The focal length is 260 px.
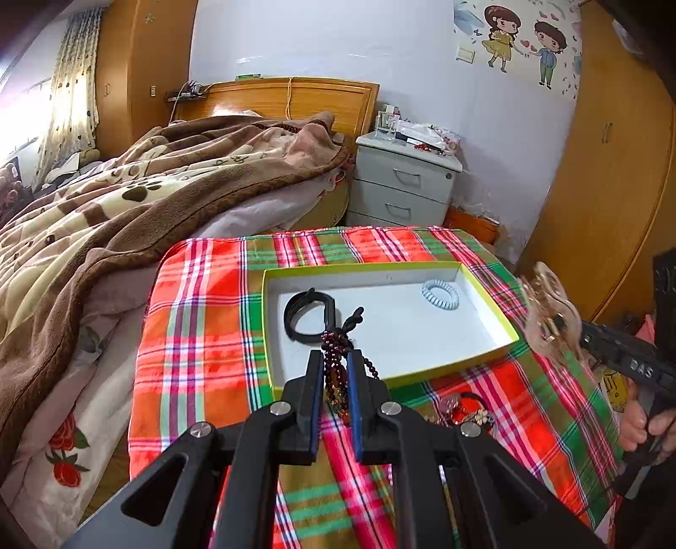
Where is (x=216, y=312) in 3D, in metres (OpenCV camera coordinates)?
(-0.131, 0.024, 0.269)

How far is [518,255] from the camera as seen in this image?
127.8cm

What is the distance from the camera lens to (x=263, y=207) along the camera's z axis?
0.56 meters

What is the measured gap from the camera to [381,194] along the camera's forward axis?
938 millimetres

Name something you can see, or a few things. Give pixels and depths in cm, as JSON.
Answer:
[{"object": "box", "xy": [486, 296], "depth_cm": 30.4}, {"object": "checked cloth", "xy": [199, 338], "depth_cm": 23.9}]

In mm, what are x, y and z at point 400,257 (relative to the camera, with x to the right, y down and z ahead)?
(102, -50, 388)

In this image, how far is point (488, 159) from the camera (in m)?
1.06

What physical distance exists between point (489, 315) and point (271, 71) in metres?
1.72

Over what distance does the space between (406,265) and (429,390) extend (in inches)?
6.49

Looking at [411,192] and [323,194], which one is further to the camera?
[411,192]

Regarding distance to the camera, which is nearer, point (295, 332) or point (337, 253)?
point (295, 332)

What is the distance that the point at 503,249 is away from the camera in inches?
50.94

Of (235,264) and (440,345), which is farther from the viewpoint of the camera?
(235,264)

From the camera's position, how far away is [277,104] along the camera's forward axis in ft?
3.82

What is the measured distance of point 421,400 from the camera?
0.22m

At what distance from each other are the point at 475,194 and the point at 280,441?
1322mm

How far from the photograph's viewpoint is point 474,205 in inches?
42.80

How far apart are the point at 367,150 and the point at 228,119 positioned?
0.78m
